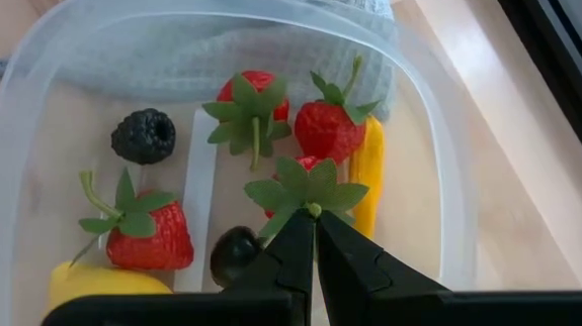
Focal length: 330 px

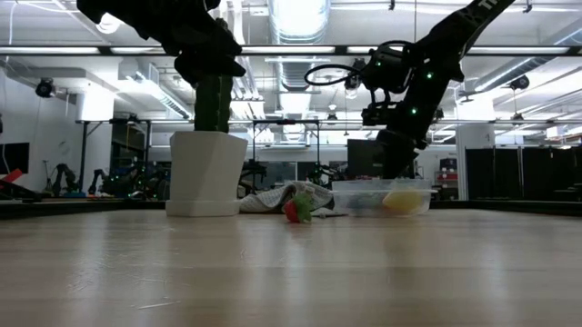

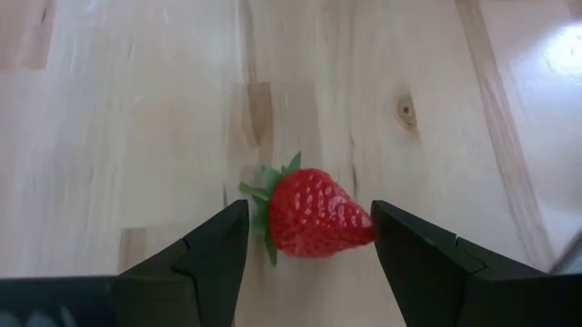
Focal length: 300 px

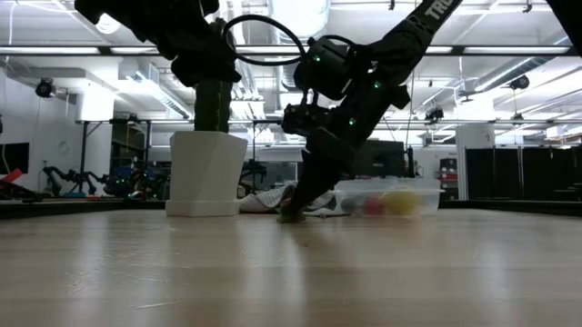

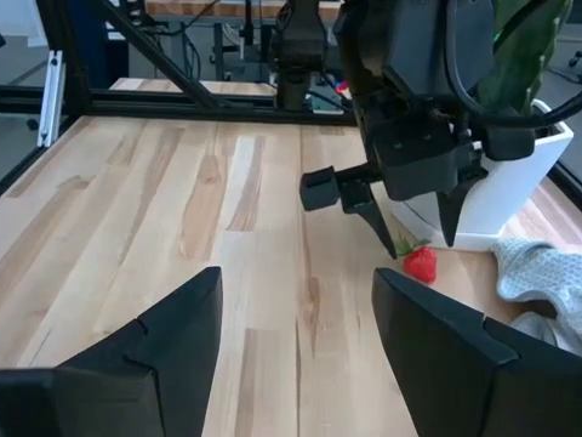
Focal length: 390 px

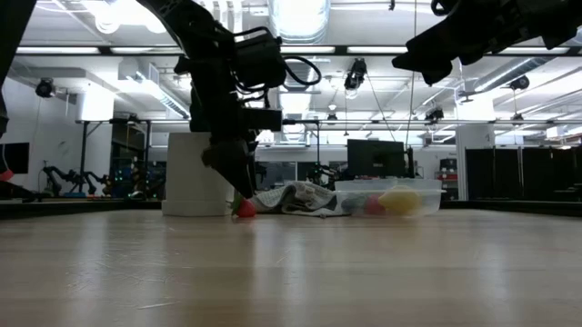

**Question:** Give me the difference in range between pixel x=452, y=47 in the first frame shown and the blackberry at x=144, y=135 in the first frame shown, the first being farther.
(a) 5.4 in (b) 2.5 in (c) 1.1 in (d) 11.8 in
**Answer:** (b)

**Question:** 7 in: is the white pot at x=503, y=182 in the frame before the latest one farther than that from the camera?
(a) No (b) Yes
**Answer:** (b)

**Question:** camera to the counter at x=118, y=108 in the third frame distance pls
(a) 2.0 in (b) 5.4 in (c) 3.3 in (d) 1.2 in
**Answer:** (b)

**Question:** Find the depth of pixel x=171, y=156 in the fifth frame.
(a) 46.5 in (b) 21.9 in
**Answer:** (b)

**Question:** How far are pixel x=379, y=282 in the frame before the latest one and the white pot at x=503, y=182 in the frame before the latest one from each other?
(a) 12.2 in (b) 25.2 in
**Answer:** (a)

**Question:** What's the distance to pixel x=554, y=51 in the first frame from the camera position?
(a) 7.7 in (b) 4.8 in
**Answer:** (a)

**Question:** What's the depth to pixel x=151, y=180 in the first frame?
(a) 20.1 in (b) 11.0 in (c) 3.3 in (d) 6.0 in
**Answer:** (d)

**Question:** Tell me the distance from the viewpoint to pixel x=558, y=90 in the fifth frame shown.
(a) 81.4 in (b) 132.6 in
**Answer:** (b)

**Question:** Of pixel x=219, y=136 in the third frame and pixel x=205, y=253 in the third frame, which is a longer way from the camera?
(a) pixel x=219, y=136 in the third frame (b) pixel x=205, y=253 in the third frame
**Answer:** (a)

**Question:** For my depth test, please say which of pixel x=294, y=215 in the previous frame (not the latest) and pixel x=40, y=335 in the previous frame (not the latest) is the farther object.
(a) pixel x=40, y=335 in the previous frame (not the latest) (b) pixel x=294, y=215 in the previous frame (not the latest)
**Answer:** (b)

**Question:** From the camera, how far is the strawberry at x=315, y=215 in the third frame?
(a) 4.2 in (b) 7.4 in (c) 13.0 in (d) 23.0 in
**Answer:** (a)

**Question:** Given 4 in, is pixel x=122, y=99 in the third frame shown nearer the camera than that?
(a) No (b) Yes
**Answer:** (a)

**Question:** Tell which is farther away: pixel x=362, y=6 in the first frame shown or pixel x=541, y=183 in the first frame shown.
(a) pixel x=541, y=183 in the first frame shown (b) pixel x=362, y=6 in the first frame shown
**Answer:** (a)

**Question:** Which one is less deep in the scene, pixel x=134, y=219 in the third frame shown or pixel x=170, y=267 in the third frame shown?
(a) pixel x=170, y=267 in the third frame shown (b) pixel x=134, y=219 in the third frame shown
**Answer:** (a)

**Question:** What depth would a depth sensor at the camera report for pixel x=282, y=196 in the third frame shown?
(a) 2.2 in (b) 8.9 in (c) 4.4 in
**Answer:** (c)

